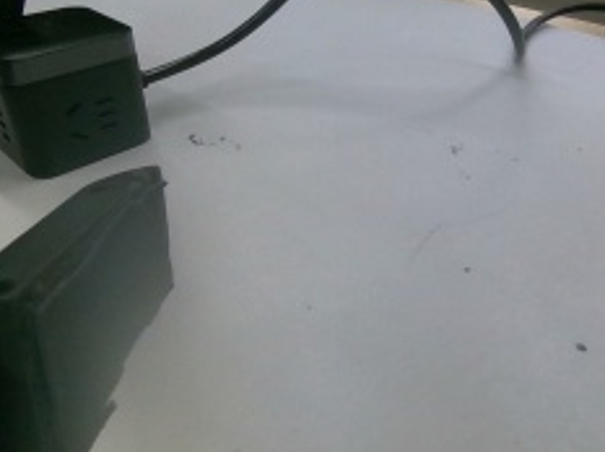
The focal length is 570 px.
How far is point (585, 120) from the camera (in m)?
0.308
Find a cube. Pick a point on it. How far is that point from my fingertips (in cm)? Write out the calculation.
Where the fingertips would meet: pixel (412, 185), depth ≈ 11.2 cm
Cube: pixel (58, 87), depth ≈ 23.7 cm
Ahead = object depth - fingertip depth = 23.7 - 11.2 = 12.5 cm
Right of the fingertips ≈ -13.9 cm
Down from the fingertips ≈ -3.4 cm
Distance = sqrt(ahead^2 + right^2 + down^2) = sqrt(12.5^2 + (-13.9)^2 + (-3.4)^2) = 19.0 cm
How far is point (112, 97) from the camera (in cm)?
25.5
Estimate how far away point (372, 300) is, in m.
0.192
